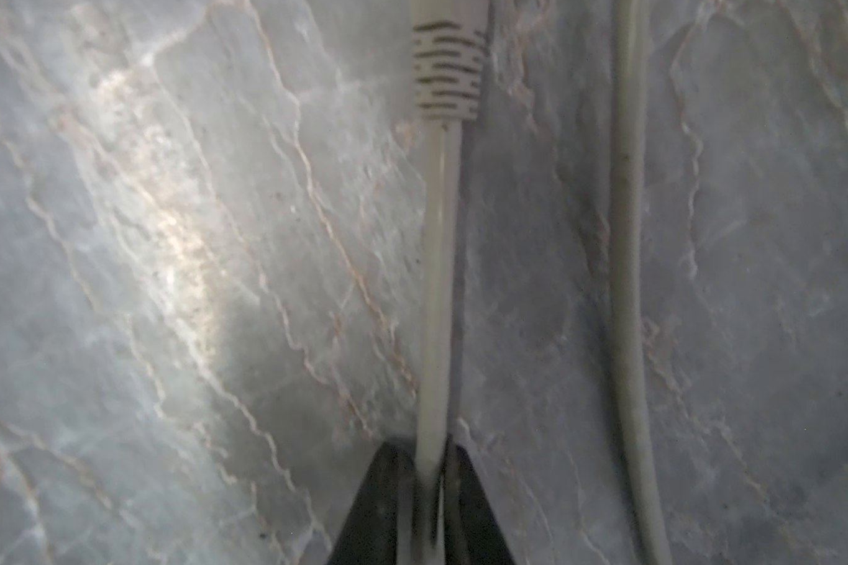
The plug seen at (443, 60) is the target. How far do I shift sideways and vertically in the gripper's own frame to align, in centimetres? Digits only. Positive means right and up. (0.6, 7.9)
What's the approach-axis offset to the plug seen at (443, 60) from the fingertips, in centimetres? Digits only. 2.0
